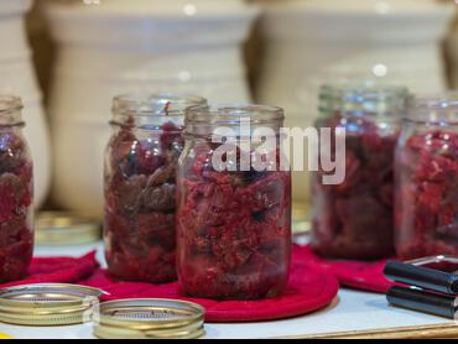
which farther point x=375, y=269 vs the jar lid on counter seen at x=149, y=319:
Point x=375, y=269.
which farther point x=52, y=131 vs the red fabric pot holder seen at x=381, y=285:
Point x=52, y=131.
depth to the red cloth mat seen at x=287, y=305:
1.54 m.
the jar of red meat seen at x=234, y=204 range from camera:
1.54 m.
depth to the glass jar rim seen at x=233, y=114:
1.57 m.
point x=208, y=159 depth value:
1.55 m.
